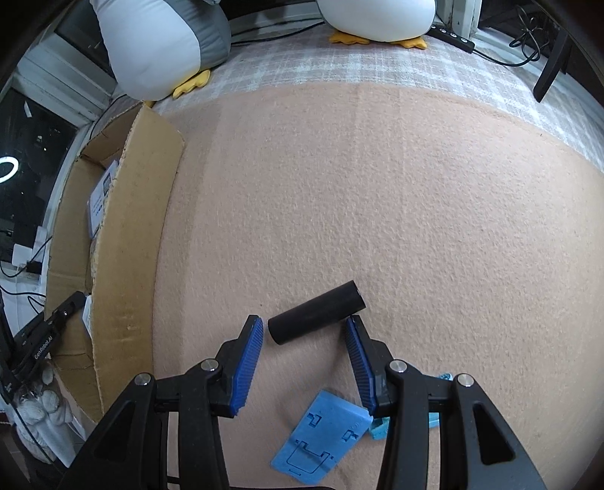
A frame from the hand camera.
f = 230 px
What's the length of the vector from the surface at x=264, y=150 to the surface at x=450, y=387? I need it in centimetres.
18.1 centimetres

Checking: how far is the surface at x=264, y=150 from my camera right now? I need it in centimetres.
15.8 centimetres

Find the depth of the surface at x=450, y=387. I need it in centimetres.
6.4 centimetres

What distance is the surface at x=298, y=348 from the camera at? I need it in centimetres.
13.2 centimetres

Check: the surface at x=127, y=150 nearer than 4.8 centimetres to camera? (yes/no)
no

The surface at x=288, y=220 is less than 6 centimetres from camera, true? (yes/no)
no

